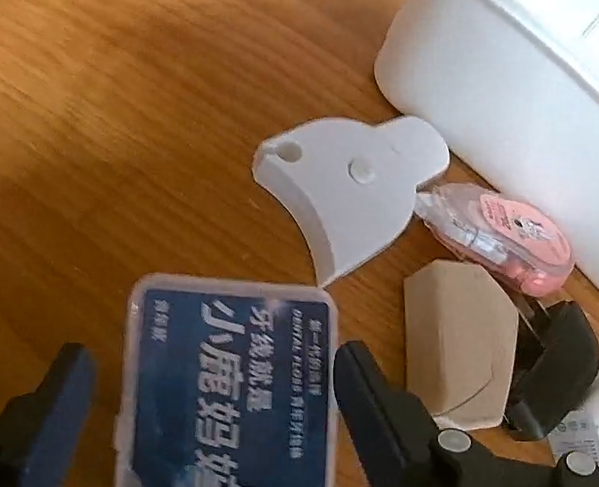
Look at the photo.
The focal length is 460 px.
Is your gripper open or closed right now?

It's open.

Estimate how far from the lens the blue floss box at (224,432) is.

Around 4.3 inches

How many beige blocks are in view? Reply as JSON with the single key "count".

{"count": 1}

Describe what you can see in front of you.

A wooden surface holds a clear-edged dental floss box with a dark blue label and white Chinese writing. Beyond it are a flat white plastic object with a curved edge, a pink and clear item that looks like a correction tape, and a beige block beside a black object. Part of a white container shows at the upper right.

